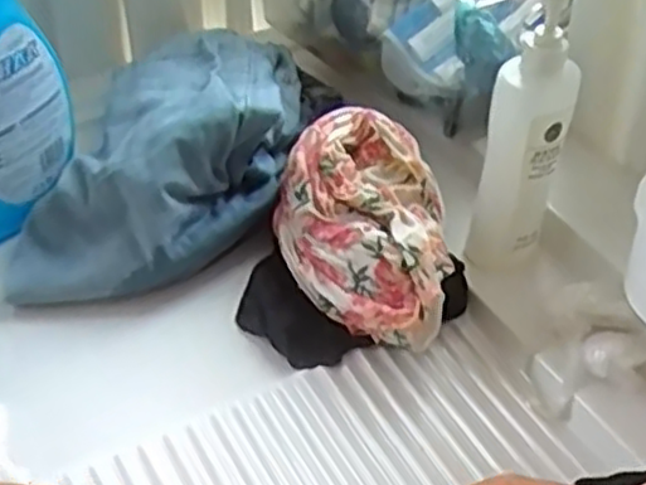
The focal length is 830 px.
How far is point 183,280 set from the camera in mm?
680

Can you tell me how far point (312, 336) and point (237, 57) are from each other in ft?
1.07

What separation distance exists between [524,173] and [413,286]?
122 millimetres

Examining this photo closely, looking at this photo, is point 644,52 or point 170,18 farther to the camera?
point 170,18

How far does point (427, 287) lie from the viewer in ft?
1.90

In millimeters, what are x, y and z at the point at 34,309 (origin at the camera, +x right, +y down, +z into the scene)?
(-228, 53, 668)

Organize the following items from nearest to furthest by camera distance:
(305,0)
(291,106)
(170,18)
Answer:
(291,106)
(305,0)
(170,18)

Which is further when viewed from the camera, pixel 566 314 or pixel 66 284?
pixel 66 284

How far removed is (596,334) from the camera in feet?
1.97

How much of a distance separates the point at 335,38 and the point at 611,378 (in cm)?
43.7

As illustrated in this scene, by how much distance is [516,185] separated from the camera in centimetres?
62.1

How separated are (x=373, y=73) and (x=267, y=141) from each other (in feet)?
0.65

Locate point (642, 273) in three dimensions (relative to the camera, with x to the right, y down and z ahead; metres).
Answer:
(0.224, 0.022, 0.575)

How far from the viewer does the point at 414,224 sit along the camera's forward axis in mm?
606

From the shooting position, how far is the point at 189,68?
2.605 ft

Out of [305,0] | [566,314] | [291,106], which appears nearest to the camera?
[566,314]

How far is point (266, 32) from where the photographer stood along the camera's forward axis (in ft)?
3.31

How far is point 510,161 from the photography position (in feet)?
2.02

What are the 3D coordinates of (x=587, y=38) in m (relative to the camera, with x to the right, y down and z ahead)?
(0.226, -0.175, 0.705)

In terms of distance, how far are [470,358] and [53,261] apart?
341 mm

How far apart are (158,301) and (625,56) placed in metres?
0.43

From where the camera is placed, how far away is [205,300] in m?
0.67

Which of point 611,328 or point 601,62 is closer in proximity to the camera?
point 611,328
